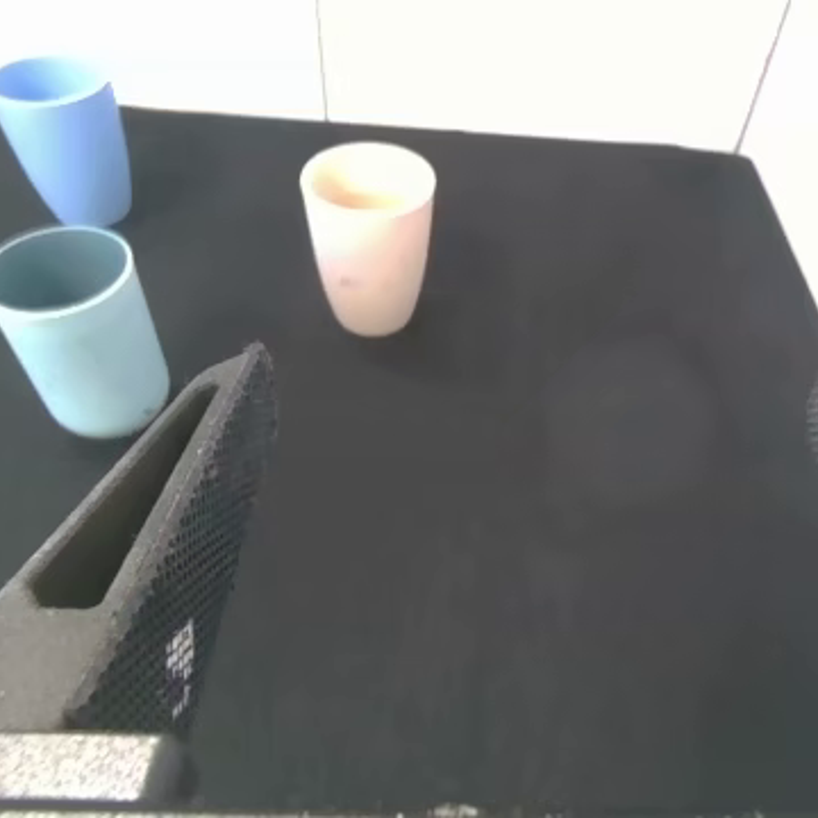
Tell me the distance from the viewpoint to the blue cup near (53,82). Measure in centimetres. About 51.1 cm from the camera.
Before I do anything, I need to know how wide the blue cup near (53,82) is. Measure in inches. I'd put it at 2.9 in.
